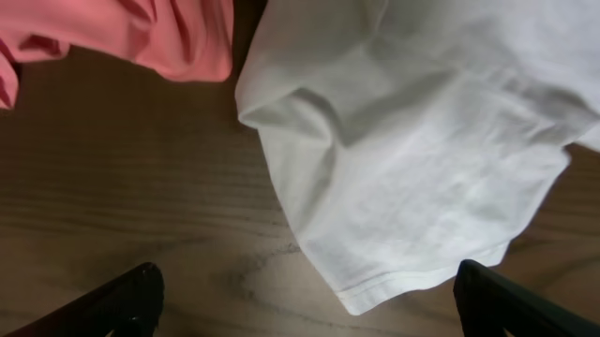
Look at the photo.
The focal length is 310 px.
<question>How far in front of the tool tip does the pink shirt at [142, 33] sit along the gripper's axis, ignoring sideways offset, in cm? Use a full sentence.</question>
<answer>The axial distance from the jaws to the pink shirt at [142, 33] is 8.5 centimetres.</answer>
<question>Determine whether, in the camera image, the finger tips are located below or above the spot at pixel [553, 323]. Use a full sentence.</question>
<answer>In the camera image, the finger tips are above the spot at pixel [553, 323].</answer>
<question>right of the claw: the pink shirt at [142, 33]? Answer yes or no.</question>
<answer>no</answer>
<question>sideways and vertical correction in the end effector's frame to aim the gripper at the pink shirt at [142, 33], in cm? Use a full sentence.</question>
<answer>Aligning the claw with the pink shirt at [142, 33] in the gripper frame takes 7.5 centimetres to the left and 6.7 centimetres up.</answer>
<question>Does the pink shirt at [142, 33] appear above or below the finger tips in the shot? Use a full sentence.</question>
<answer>In the shot, the pink shirt at [142, 33] is above the finger tips.</answer>
